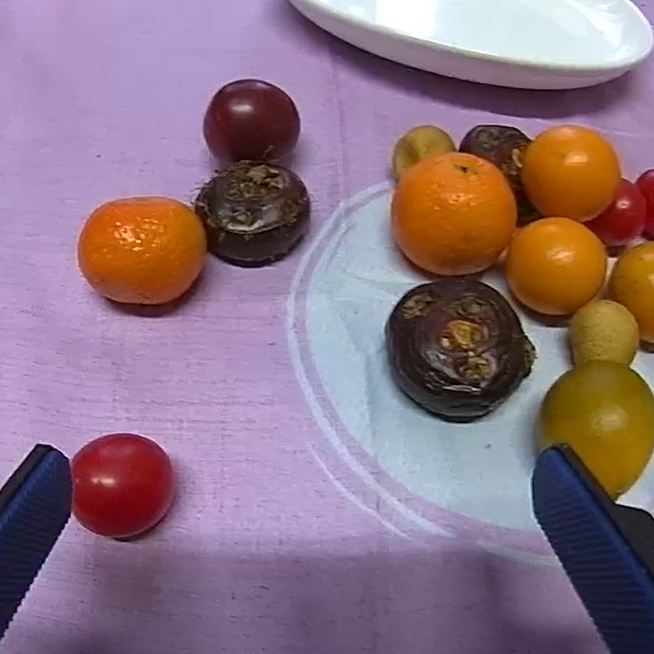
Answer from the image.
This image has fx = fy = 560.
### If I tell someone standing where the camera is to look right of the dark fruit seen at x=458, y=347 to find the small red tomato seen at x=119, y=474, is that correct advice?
No

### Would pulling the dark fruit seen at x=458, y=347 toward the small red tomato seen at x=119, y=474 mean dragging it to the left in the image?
Yes

